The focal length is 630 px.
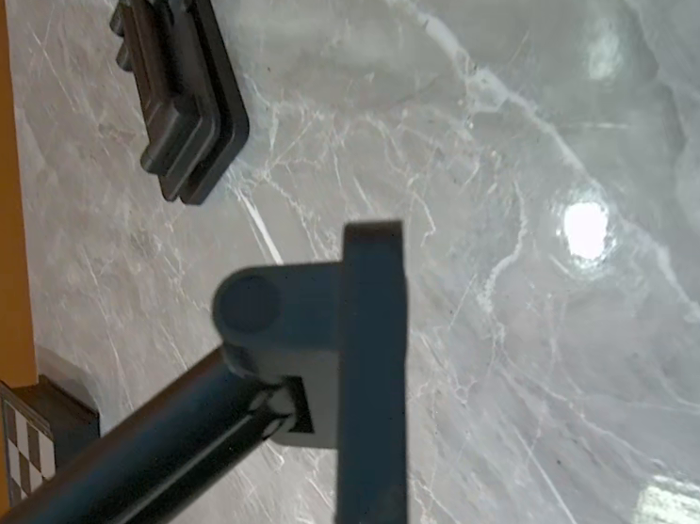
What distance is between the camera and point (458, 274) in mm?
234

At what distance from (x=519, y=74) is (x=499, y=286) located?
2.53 inches

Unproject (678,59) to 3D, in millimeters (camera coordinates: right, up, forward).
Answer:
(89, 49, 177)

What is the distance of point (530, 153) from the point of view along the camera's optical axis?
0.21m

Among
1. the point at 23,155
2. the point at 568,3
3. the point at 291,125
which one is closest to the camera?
the point at 568,3

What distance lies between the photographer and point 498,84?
0.22 m

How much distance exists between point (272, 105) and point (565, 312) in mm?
180

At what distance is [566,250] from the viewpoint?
201mm

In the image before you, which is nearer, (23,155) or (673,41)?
(673,41)

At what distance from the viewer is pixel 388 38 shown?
0.26m

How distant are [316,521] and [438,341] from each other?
122mm

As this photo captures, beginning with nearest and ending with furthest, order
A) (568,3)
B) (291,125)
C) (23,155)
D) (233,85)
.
(568,3) → (291,125) → (233,85) → (23,155)

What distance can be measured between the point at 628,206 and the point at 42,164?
1.782 feet

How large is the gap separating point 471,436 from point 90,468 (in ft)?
0.51

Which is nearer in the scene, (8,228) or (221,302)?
(221,302)

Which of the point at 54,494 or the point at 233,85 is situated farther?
the point at 233,85

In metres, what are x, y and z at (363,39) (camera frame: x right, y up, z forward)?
(0.006, 0.082, 0.271)

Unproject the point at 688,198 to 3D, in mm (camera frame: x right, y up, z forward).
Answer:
(92, 15, 173)

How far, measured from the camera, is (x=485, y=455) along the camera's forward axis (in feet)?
0.73

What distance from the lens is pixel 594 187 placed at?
194 millimetres

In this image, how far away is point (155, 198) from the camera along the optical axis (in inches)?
16.63

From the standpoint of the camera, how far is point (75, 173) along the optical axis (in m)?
0.53

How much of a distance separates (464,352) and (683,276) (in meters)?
0.08
